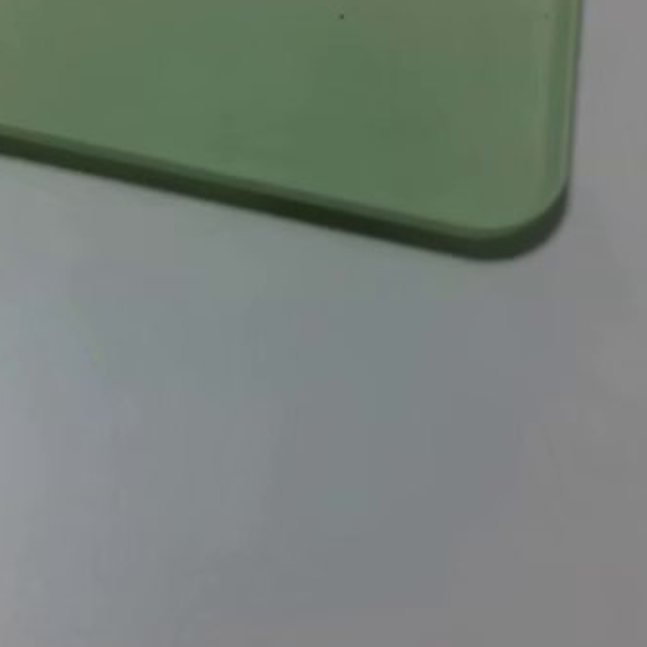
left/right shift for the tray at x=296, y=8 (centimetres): right: 3.0
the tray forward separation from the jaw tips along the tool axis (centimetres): 35.7
